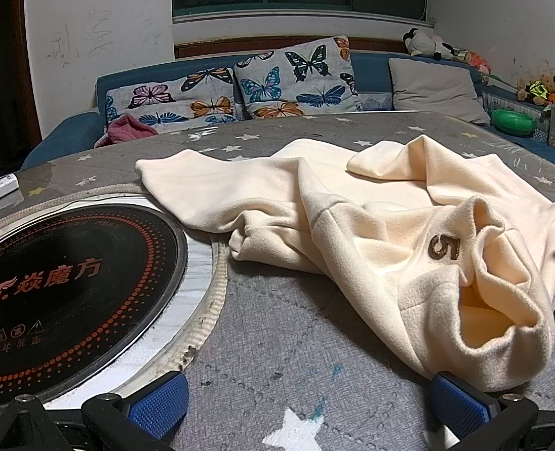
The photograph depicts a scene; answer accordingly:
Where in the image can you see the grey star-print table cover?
(288, 348)

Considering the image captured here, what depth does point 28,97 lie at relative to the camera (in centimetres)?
165.0

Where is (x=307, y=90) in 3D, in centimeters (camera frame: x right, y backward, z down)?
(13.9, -180.4, -68.1)

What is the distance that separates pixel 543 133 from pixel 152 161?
89.35 inches

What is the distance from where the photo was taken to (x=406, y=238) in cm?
19.8

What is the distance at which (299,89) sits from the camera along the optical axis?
1794 mm

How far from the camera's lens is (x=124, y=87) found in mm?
1600

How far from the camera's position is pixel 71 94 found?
1.715m

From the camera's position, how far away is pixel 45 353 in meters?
0.165

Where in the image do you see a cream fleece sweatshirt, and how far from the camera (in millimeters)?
[358,233], 179 millimeters

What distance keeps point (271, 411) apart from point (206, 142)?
372mm

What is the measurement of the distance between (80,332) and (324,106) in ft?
5.940

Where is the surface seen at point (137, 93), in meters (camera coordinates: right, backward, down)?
(-0.654, -1.600, -0.623)

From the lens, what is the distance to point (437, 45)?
7.123 ft

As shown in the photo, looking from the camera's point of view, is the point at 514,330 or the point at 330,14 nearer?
the point at 514,330

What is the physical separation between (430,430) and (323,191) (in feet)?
0.452

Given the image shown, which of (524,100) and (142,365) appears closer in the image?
(142,365)

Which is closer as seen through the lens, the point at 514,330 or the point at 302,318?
the point at 514,330

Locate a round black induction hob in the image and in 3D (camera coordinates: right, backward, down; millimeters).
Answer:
[49, 298], at (-147, -205, 42)

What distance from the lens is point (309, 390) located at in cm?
13.9
